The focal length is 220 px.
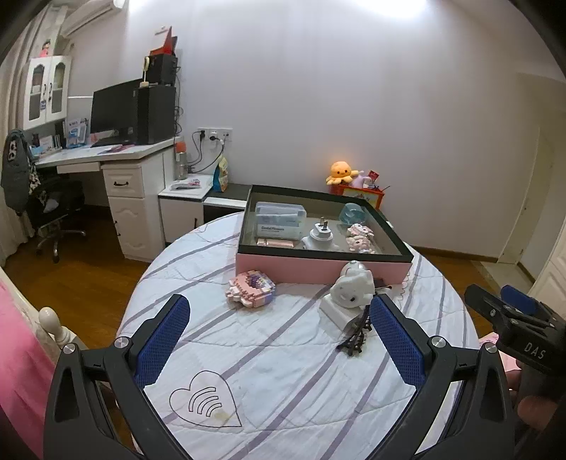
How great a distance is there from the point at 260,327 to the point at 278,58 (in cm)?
148.1

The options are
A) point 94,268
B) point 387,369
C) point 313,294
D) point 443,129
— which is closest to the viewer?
point 387,369

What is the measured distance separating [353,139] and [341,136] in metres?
0.090

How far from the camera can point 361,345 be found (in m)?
0.219

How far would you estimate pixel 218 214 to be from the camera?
125.3 centimetres

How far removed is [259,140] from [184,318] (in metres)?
1.435

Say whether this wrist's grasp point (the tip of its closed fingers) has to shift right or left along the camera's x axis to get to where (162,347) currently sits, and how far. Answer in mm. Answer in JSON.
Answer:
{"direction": "left", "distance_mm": 49}

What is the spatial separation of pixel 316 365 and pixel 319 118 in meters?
1.420

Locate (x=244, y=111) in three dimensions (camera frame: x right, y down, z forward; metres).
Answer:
(-0.222, -0.797, 1.269)

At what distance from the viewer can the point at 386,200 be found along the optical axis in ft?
5.113

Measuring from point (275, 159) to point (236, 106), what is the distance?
0.454 metres

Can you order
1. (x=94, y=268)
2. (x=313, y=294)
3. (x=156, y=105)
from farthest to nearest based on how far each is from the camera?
(x=94, y=268)
(x=156, y=105)
(x=313, y=294)

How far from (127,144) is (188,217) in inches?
26.08

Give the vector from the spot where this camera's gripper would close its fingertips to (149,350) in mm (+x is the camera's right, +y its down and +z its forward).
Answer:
(-49, 10, -67)

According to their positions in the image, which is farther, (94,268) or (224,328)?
(94,268)

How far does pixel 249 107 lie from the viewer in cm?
125.2

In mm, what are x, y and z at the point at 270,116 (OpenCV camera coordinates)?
(-47, -759, 1287)

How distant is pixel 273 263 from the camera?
29.5 centimetres

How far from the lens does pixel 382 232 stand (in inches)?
16.06

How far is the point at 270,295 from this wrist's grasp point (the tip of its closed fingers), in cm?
14.3

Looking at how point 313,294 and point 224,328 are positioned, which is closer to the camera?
point 224,328

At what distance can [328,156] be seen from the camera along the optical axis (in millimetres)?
1413

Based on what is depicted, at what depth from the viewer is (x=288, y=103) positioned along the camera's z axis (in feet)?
4.053

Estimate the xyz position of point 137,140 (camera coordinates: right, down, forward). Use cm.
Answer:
(-84.7, -55.7, 102.5)

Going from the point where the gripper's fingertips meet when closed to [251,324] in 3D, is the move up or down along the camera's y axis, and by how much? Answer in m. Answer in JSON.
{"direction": "down", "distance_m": 0.073}

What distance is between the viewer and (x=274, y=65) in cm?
109.5
